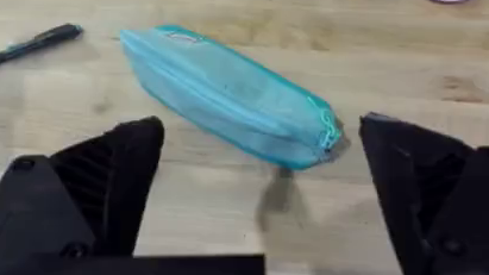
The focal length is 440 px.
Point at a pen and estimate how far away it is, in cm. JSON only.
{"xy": [29, 48], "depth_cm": 51.0}
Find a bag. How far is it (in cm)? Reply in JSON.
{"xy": [229, 95], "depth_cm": 37.3}
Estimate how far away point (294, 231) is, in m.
0.424
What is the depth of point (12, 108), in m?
0.499
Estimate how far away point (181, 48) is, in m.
0.395
